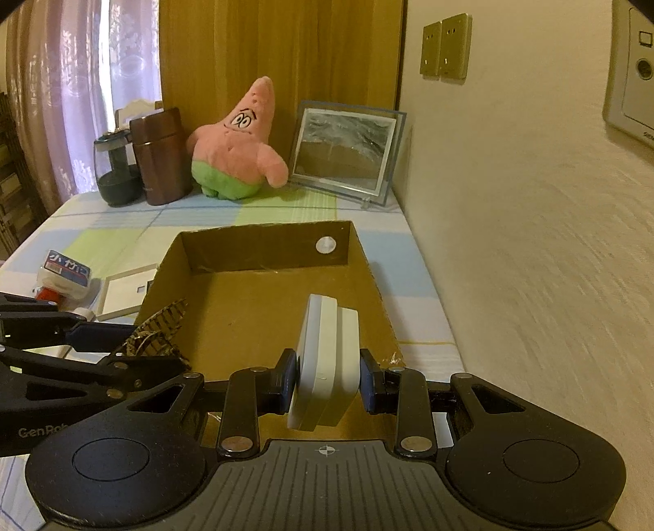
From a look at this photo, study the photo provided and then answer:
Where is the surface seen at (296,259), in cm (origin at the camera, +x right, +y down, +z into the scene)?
(-3.7, -2.8, 37.7)

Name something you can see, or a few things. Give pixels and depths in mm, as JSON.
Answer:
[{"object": "box", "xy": [262, 249], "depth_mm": 363}, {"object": "clip", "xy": [157, 335], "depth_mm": 157}]

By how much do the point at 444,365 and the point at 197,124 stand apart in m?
0.628

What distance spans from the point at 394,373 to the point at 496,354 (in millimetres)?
177

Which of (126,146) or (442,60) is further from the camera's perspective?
(126,146)

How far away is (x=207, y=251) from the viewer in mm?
353

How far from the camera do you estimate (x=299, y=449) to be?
0.184ft

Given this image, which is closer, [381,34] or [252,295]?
[252,295]

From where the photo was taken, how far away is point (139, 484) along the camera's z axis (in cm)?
3.9

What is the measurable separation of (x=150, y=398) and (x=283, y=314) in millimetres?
253

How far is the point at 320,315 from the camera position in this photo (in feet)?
0.451

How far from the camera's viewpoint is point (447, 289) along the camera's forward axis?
33.7 centimetres

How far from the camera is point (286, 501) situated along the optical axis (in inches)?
1.64

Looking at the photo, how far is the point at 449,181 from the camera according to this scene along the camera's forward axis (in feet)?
1.077

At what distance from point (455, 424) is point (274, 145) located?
0.621 meters

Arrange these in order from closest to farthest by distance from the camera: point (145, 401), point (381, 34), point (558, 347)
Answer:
point (145, 401) → point (558, 347) → point (381, 34)

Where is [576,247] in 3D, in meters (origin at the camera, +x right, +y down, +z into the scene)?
(0.147, -0.021, 0.134)

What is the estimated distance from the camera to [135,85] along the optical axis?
1079 millimetres
